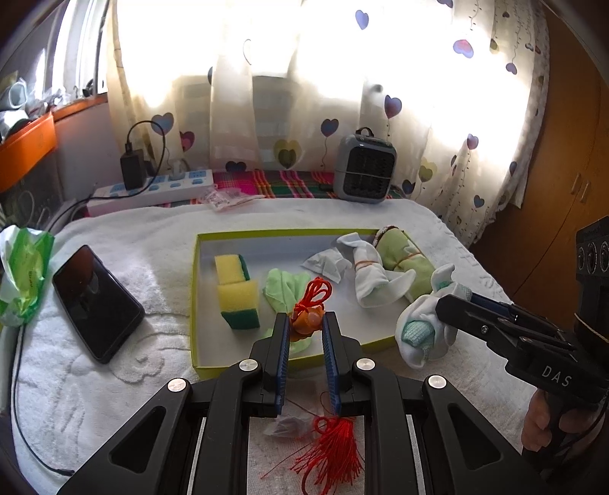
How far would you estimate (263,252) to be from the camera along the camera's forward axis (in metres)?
0.267

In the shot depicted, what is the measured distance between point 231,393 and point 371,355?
0.566 ft

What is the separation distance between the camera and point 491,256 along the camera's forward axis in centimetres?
78.8

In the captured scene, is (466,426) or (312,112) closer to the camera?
(466,426)

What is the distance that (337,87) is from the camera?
0.387 metres

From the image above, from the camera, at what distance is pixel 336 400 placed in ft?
0.224

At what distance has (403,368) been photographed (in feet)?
0.651

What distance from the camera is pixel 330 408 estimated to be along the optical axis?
0.161 meters

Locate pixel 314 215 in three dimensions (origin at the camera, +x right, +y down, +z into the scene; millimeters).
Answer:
(17, -71, 380)

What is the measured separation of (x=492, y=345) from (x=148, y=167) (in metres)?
0.578

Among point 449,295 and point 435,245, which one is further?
point 435,245

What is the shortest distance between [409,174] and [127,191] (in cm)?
65.4

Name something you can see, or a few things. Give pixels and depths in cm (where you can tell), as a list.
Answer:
- black phone (95, 301)
- grey heater (364, 170): 40.5 cm
- white towel-covered table (114, 381)
- yellow-green sponge (236, 293): 17.8 cm
- orange charm (307, 319): 11.8 cm
- green-white wrapper (23, 274)

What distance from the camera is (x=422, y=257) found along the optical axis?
26.0cm

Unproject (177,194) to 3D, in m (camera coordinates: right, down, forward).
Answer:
(-0.215, -0.111, 0.349)

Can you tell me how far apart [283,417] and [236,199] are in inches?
11.89

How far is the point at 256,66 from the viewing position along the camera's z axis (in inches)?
13.16

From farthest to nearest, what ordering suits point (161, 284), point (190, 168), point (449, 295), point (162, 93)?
1. point (190, 168)
2. point (162, 93)
3. point (161, 284)
4. point (449, 295)
